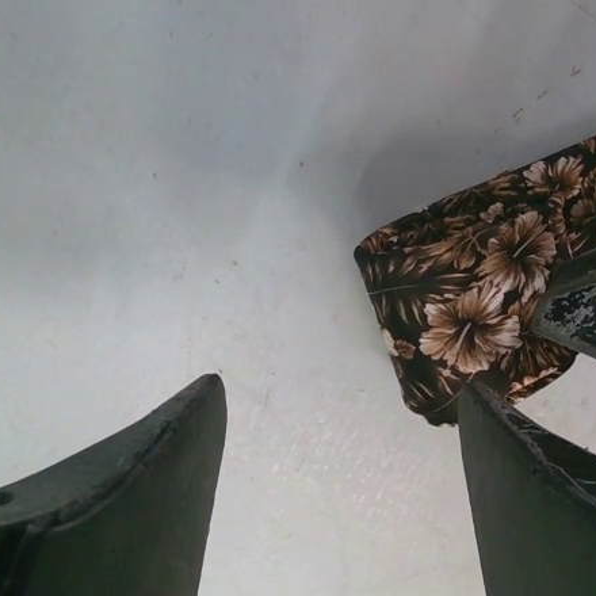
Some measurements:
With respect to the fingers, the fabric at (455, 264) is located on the right.
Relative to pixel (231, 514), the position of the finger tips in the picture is higher.
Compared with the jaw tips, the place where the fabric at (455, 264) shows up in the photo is higher.
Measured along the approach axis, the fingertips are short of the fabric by 3.7 cm.
